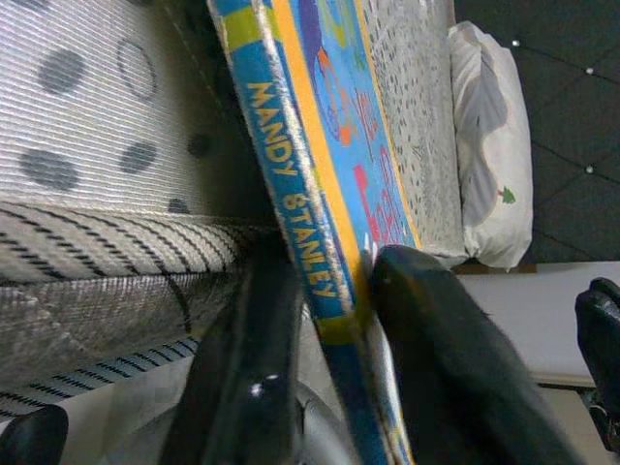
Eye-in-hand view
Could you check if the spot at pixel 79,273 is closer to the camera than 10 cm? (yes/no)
yes

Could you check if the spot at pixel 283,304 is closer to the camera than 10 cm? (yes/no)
yes

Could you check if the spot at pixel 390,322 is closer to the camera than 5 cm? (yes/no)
no

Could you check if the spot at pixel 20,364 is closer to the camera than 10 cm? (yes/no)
yes

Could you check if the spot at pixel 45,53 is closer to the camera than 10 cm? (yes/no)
yes

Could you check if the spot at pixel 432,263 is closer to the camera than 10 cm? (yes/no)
yes

